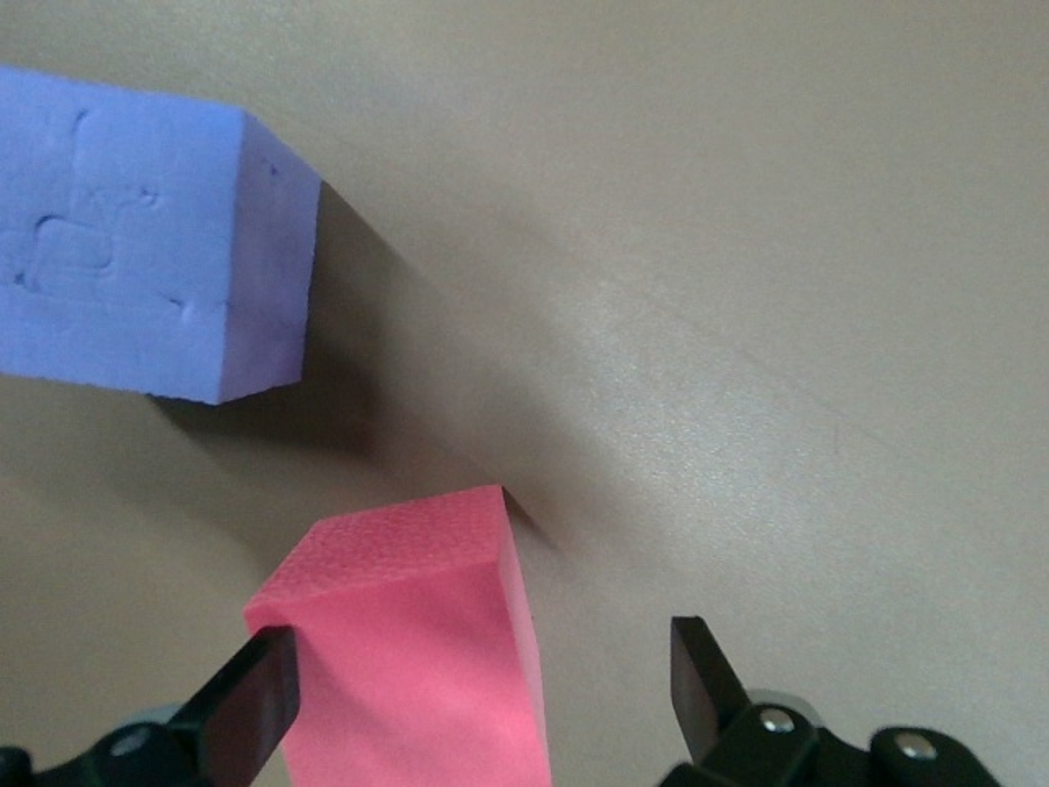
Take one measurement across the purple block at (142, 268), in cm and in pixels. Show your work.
Real span ~ 5.9 cm
Endpoints: (125, 388), (169, 95)
Span in pixels = sqrt((169 - 125)**2 + (388 - 95)**2) = 296 px
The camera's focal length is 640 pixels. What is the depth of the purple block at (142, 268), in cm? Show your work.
Depth = focal length * real span / span in pixels = 640 * 5.9 / 296 = 12.8 cm
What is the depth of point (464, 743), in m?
0.145
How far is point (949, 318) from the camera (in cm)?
19.7
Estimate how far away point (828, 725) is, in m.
0.214
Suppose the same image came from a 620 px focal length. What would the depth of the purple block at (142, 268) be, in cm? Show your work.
Depth = focal length * real span / span in pixels = 620 * 5.9 / 296 = 12.4 cm
